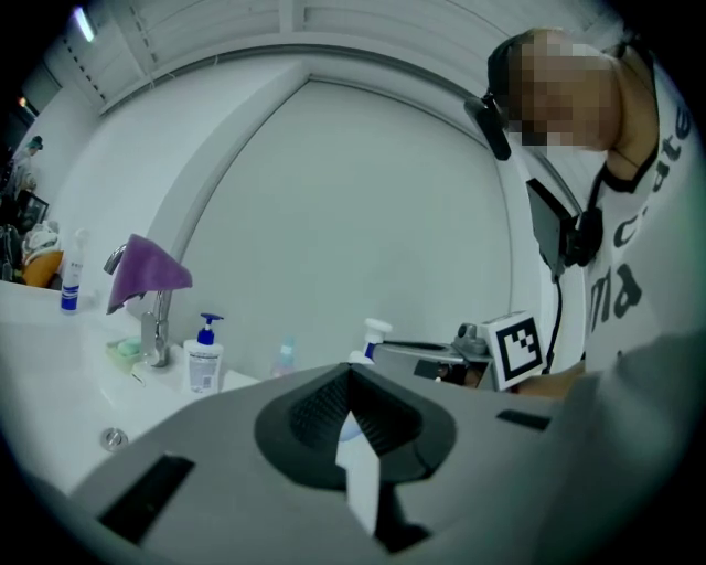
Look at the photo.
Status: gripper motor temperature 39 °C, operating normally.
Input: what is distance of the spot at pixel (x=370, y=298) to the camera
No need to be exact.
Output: 23 inches
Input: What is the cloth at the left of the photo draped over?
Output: The cloth is draped over the faucet.
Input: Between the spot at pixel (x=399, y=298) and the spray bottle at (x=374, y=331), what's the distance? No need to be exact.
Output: 17 inches
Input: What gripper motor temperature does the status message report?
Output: The status message reports a gripper motor temperature of 39 °C.
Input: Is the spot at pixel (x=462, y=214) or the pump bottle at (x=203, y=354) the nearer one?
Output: the pump bottle at (x=203, y=354)
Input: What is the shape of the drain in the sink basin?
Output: Round
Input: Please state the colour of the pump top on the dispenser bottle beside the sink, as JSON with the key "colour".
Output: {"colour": "blue"}
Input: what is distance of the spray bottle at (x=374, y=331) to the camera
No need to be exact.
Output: 8 inches
